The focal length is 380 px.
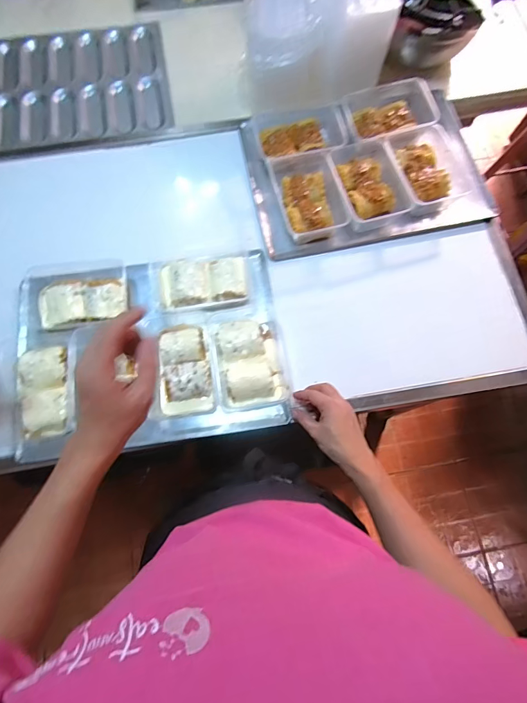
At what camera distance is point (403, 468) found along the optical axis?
4.585 feet

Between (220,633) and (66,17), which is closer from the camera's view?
(220,633)

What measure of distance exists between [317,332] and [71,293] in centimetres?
46.1

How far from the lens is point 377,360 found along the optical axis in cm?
75.6

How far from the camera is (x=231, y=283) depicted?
660 mm

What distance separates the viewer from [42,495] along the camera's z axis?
0.360 metres

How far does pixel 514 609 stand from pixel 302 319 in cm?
132.2

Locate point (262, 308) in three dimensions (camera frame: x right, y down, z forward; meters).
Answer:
(-0.002, -0.079, 0.688)

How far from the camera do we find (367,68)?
2.621ft

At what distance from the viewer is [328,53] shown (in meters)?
0.760

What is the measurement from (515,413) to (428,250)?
3.394ft

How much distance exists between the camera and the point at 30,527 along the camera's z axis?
0.348m

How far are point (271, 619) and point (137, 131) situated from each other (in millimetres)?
960

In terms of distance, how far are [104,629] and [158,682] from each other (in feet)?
0.163

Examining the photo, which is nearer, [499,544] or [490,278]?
[490,278]

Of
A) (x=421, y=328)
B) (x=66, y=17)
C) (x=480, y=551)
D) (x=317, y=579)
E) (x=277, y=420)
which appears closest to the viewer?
(x=317, y=579)

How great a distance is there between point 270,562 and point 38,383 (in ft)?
1.729

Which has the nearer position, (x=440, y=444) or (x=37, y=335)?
(x=37, y=335)

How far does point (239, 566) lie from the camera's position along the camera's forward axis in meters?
0.265

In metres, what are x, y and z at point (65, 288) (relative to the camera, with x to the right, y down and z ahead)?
(-0.346, -0.110, 0.660)

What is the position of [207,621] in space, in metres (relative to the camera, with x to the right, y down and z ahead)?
(-0.030, 0.144, 0.201)

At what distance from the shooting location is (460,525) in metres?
1.360

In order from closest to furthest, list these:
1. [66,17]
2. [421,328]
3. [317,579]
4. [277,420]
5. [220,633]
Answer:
[220,633], [317,579], [277,420], [421,328], [66,17]
